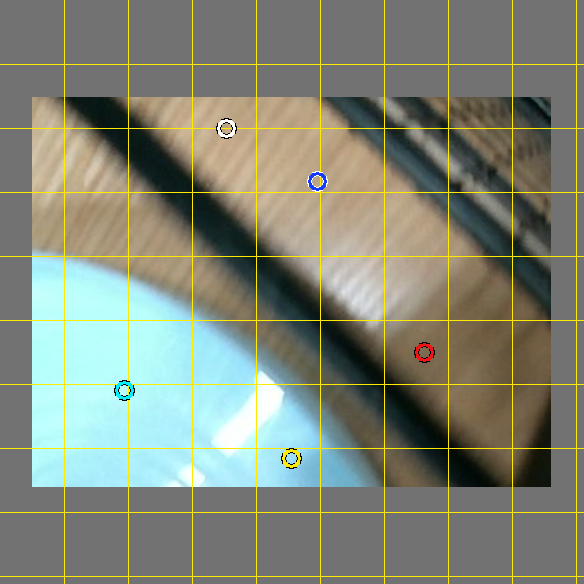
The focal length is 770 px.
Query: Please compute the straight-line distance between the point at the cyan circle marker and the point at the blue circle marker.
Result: 7.1 centimeters
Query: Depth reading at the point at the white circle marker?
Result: 15.8 centimeters
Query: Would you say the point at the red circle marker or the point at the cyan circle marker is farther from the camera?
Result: The point at the cyan circle marker
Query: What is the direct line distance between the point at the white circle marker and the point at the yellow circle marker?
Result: 7.1 centimeters
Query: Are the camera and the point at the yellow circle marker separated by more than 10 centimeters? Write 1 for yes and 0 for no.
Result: 1
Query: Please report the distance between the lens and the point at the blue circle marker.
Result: 15.2 centimeters
